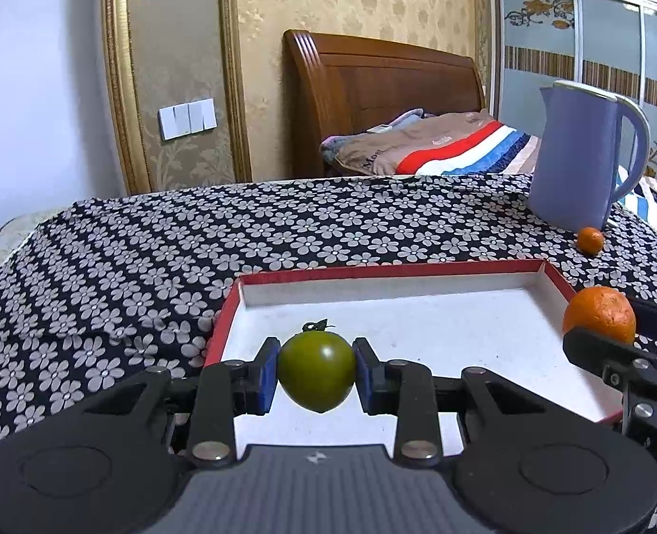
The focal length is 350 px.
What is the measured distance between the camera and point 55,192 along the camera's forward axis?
28.63 inches

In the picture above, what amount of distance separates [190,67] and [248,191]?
1.777 feet

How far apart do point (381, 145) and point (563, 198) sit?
2.412 feet

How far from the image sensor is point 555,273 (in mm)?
312

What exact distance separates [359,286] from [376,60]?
1386mm

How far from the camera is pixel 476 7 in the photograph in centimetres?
203.4

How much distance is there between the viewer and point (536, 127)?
2.85 m

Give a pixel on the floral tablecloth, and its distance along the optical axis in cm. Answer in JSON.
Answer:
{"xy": [129, 267], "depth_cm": 39.8}

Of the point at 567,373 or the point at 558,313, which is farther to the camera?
the point at 558,313

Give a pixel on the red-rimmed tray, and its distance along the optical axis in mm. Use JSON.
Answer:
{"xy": [551, 277], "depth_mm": 315}

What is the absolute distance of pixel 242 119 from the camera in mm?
1019

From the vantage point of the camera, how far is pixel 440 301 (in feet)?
1.08

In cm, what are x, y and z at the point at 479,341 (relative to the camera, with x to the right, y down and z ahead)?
(13.2, 6.4, 28.5)

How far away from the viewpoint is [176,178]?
36.64 inches

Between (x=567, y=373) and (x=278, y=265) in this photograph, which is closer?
(x=567, y=373)

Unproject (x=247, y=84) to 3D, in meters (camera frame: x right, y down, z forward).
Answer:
(-0.261, -0.597, 1.036)

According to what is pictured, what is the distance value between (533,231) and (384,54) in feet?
4.25

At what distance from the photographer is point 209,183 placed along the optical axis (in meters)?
1.02

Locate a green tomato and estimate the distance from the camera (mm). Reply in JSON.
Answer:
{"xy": [317, 370], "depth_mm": 130}

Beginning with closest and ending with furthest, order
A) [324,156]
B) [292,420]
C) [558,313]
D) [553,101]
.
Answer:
[292,420] < [558,313] < [553,101] < [324,156]
